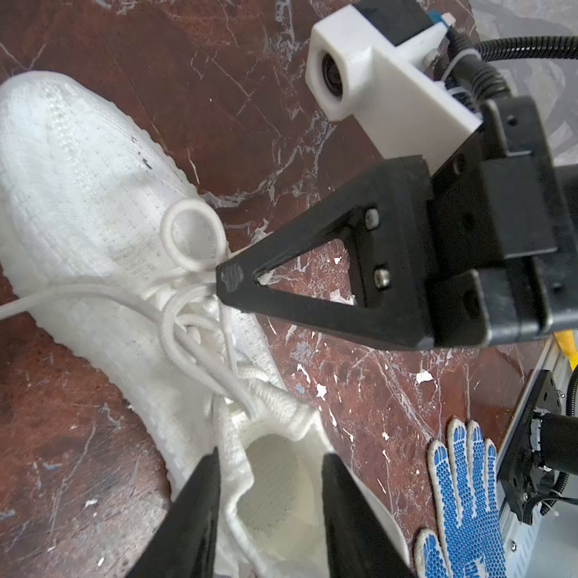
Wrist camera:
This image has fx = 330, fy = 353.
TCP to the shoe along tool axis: 8 cm
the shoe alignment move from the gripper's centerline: left 7 cm / up 5 cm
